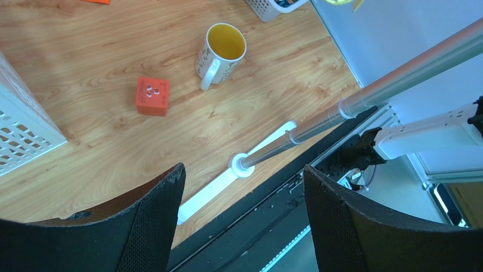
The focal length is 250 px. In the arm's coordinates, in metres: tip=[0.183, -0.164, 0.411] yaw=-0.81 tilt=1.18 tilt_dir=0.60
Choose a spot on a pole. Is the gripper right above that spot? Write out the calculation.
Pole: at (462, 46)
Going straight down, the gripper lands at: (172, 195)
Gap right in the image ≈ 0.125 m
Gap up in the image ≈ 0.079 m
Image right, in the arm's axes = (cos(yaw), sin(yaw)) = (cos(-0.81), sin(-0.81)) = (0.689, -0.724)
Image up, in the arm's axes = (-sin(yaw), cos(yaw)) = (0.724, 0.689)
Move = gap right × image right + gap up × image up = 0.125 × (0.689, -0.724) + 0.079 × (0.724, 0.689) = (0.143, -0.036) m
New position = tip + move = (0.183, -0.164) + (0.143, -0.036) = (0.326, -0.200) m
Distance to move = √(0.143² + (-0.036)²) = 0.147 m
Lined up (within 0.02 m)? 0.147 ≥ 0.02, so no
